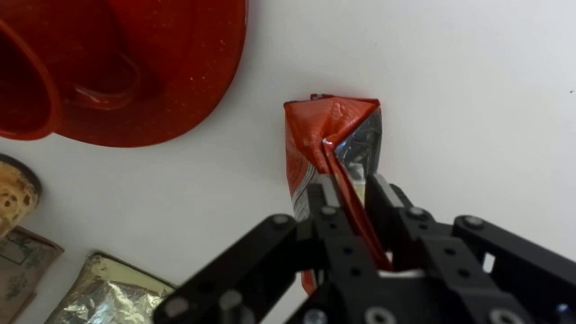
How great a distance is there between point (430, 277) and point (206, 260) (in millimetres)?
355

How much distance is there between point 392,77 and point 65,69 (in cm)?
20.3

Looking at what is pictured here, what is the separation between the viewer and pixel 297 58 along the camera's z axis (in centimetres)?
23.1

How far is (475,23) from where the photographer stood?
0.200 meters

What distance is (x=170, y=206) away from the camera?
35.5cm

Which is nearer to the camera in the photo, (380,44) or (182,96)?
(380,44)

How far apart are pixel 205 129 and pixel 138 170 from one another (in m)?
0.098

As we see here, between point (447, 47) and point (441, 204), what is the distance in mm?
139

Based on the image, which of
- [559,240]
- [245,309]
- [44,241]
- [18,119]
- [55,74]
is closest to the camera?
[245,309]

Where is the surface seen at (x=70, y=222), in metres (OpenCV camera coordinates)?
(-0.270, 0.075, 0.410)

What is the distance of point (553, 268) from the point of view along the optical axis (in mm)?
97

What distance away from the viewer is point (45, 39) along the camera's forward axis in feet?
0.585

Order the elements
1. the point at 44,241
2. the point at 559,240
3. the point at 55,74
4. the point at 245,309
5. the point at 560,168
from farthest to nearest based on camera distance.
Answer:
the point at 44,241
the point at 559,240
the point at 560,168
the point at 55,74
the point at 245,309

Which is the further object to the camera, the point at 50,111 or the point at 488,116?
the point at 488,116

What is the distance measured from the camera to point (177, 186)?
33.3 cm

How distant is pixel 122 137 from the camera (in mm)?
277

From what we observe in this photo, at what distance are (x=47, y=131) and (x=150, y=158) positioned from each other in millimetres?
119

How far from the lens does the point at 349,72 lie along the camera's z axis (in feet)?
0.758

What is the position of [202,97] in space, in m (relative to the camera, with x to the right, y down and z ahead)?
(-0.063, -0.048, 0.245)

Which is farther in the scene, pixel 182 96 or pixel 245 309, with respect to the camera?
pixel 182 96

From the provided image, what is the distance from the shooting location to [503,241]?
0.110 m

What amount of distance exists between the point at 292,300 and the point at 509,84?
0.345 meters

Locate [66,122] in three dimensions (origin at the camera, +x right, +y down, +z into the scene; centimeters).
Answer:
(-18.4, -3.4, 27.4)
